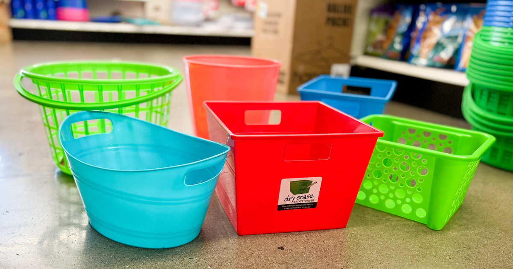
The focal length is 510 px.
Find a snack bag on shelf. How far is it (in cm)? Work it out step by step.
Pixel: (470, 34)
Edge pixels: (459, 71), (479, 4)
Apparent size = sqrt((479 - 459)^2 + (71 - 4)^2) = 70 px
True size: about 25.3 cm
Depth = focal length * true size / apparent size = 510 * 25.3 / 70 = 184.3 cm
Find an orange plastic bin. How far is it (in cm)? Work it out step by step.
Pixel: (228, 83)
Edge pixels: (187, 92), (279, 70)
Apparent size = sqrt((279 - 187)^2 + (92 - 70)^2) = 95 px
True size: about 23.4 cm
Depth = focal length * true size / apparent size = 510 * 23.4 / 95 = 125.6 cm
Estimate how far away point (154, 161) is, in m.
1.03
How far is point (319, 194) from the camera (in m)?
0.94
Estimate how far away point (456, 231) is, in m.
1.01
